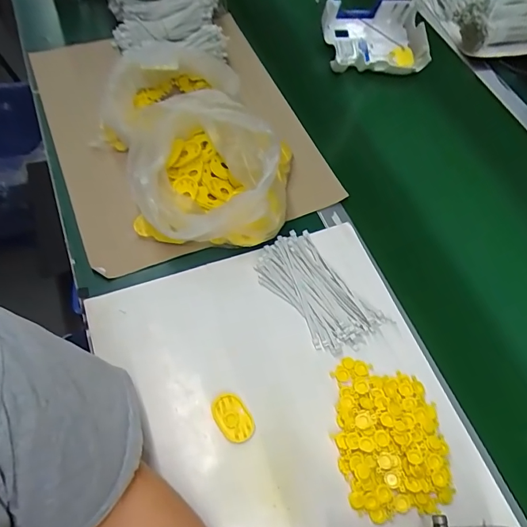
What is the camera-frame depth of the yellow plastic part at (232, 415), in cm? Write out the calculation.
Edge pixels: (218, 395), (247, 440)
Physical size across the line of sight ≈ 6.2 cm
Size in the image = √((247 − 218)² + (440 − 395)²) = 54 px
Focal length ≈ 420 px
Depth = focal length × physical size ÷ size in the image = 420 × 6.2 ÷ 54 = 48.2 cm
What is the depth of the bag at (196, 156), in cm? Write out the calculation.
Edge pixels: (177, 43), (177, 244)
Physical size across the line of sight ≈ 29.3 cm
Size in the image = 244 − 43 = 201 px
Depth = focal length × physical size ÷ size in the image = 420 × 29.3 ÷ 201 = 61.2 cm
